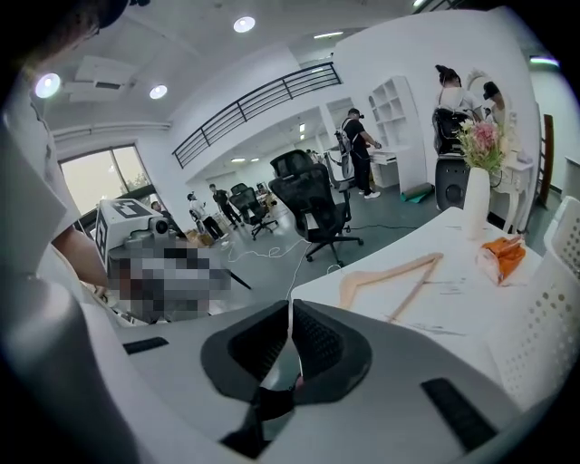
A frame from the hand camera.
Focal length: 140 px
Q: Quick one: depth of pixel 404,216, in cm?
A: 151.1 cm
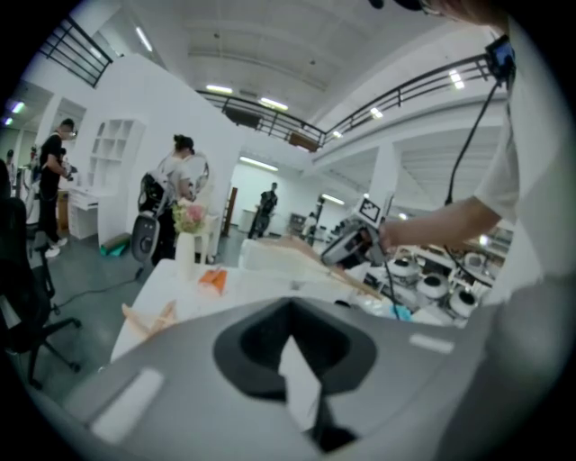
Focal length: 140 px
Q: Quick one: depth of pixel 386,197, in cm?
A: 139.9 cm
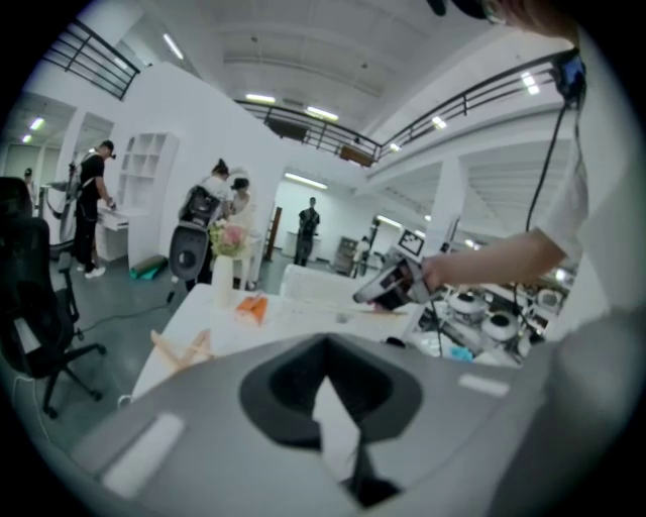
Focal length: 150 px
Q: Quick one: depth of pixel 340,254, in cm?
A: 487.6 cm
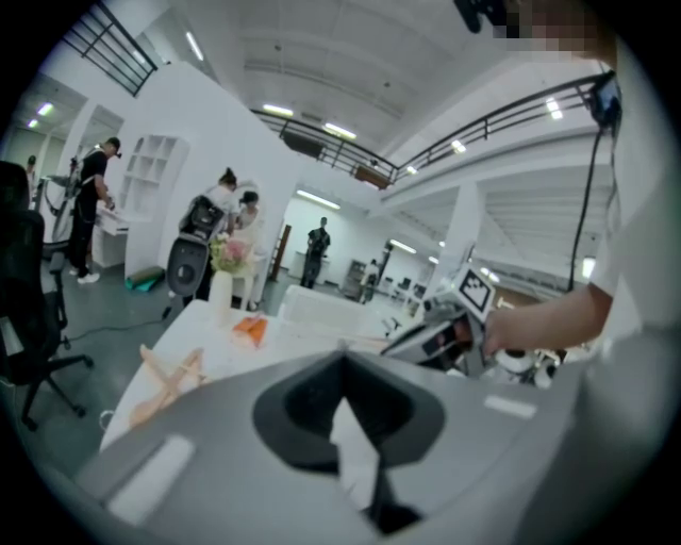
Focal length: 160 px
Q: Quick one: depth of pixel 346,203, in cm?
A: 443.0 cm
